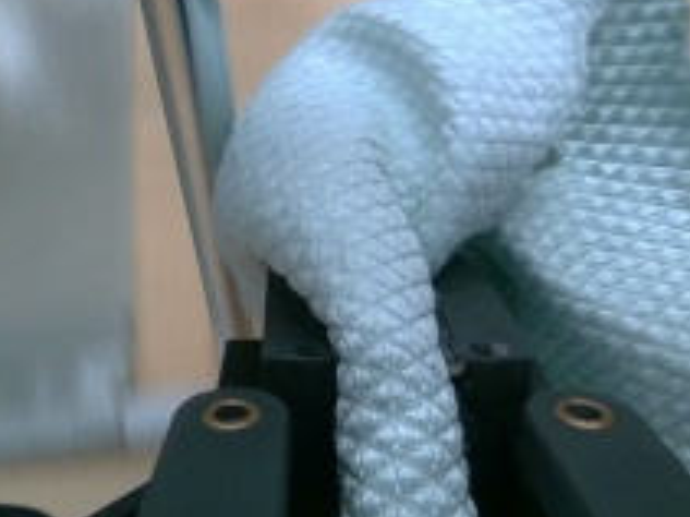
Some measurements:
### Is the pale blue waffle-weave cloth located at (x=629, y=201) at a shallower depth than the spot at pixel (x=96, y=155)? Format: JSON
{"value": true}

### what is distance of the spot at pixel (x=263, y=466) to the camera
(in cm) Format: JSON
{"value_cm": 6.4}

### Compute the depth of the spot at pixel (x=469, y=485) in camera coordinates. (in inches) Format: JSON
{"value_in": 3.0}

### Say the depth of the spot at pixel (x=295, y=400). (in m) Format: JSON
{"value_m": 0.078}

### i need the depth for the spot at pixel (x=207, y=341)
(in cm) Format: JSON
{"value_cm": 18.3}

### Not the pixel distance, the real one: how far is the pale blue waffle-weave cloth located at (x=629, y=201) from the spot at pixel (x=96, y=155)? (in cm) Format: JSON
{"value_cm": 16.9}

